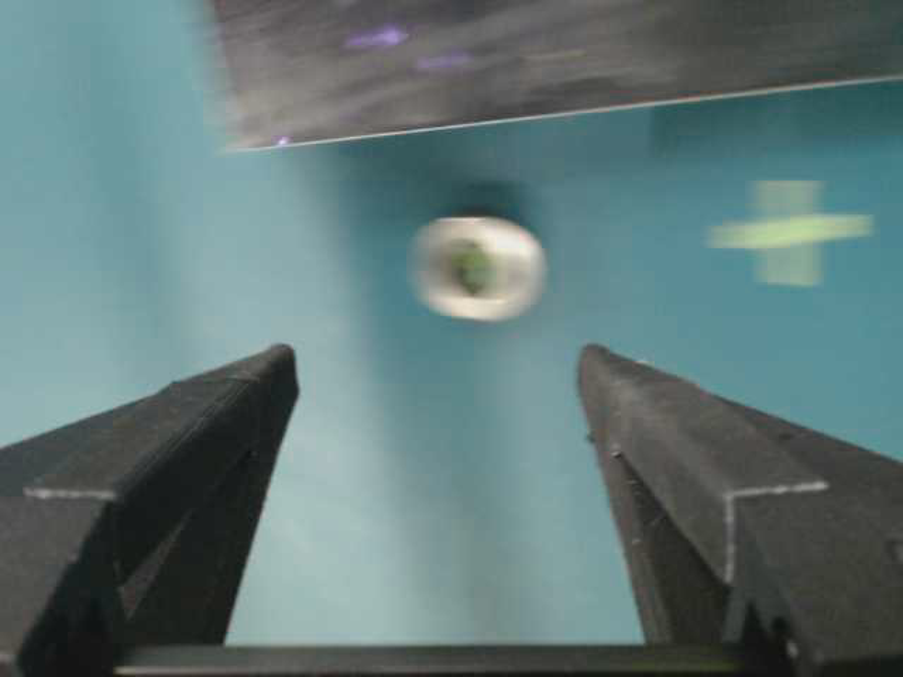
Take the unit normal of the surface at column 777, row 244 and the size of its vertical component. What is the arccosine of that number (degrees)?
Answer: 0
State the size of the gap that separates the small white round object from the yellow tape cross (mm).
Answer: 38
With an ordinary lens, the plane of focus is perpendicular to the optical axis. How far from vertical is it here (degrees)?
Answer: 68
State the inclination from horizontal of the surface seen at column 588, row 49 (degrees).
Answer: 3
